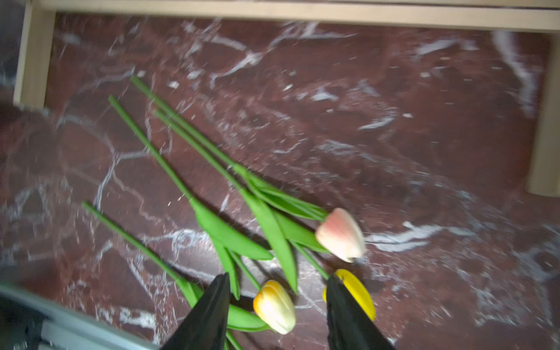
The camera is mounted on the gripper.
What's the z-distance of the surface at (166, 176) from the camera? Tell me briefly. -> Roughly 24.4 cm.
When you look at this photo, can you tell me which of the two, the surface at (158, 276) or the surface at (501, 188), is positioned farther away from the camera that took it? Answer in a sentence. -> The surface at (158, 276) is the more distant one.
What's the z-distance of the surface at (455, 179) from the camera? Tell me briefly. -> Maybe 18.8 cm.
what is distance of the surface at (394, 88) to the camera
Tell me briefly. -> 19.9 cm, roughly.
